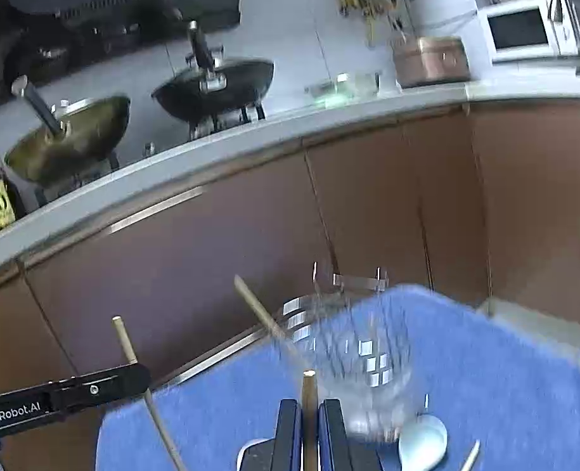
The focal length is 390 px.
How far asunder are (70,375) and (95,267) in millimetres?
199

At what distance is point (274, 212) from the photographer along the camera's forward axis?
0.758m

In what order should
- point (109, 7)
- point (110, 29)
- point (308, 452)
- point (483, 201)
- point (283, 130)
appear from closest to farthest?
point (308, 452) → point (283, 130) → point (109, 7) → point (110, 29) → point (483, 201)

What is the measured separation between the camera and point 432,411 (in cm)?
38.5

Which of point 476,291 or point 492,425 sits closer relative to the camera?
point 492,425

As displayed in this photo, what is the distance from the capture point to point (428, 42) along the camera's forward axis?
51.47 inches

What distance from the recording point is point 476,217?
1.120 metres

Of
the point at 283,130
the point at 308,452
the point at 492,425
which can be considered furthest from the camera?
the point at 283,130

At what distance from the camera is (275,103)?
1.357m

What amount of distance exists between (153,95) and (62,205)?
19.37 inches

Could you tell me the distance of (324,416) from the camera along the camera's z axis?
0.107 metres

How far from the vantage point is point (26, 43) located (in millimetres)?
801

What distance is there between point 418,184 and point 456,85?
0.352m

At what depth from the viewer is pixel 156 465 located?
41.1 cm

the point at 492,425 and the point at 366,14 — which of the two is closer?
the point at 492,425

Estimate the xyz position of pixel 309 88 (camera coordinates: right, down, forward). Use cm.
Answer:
(6.0, -51.7, 129.2)

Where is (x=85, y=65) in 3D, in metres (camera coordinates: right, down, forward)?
(-0.612, -0.545, 0.987)

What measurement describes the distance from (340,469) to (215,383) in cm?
52.3

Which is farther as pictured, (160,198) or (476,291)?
(476,291)

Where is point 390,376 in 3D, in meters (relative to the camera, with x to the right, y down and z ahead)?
(0.094, 0.129, 0.336)

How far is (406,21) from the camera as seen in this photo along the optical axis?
161.4cm

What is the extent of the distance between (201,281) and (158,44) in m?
0.876

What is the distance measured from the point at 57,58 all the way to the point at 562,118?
1379mm
